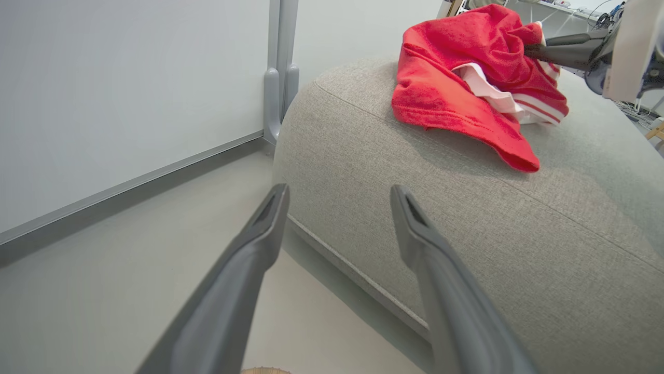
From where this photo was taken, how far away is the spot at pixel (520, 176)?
About 23.8 cm.
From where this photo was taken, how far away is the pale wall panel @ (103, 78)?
About 34.4 cm.
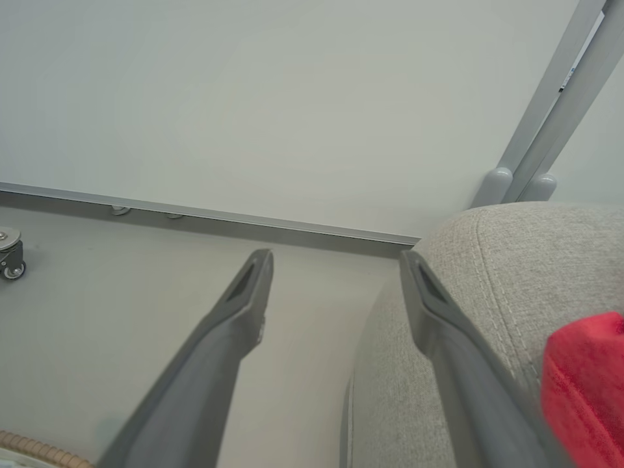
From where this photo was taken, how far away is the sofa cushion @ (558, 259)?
About 16.4 cm.
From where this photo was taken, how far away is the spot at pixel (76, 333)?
About 46.3 cm.
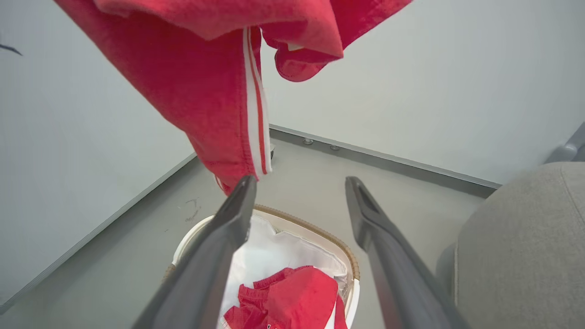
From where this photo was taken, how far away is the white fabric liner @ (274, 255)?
About 47.4 cm.
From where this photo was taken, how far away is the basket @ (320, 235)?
About 41.4 cm.
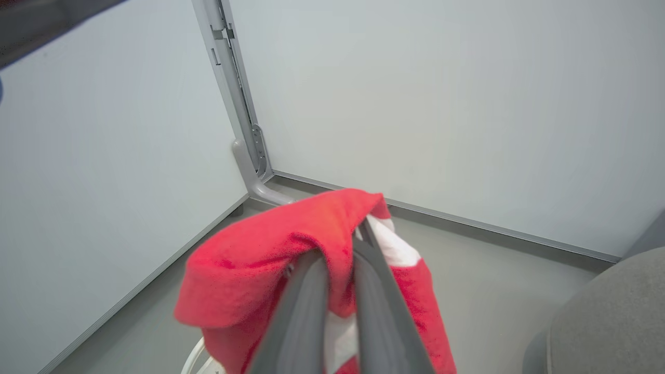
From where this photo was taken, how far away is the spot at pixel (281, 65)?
About 62.3 cm.
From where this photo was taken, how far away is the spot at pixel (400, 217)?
About 74.8 cm.
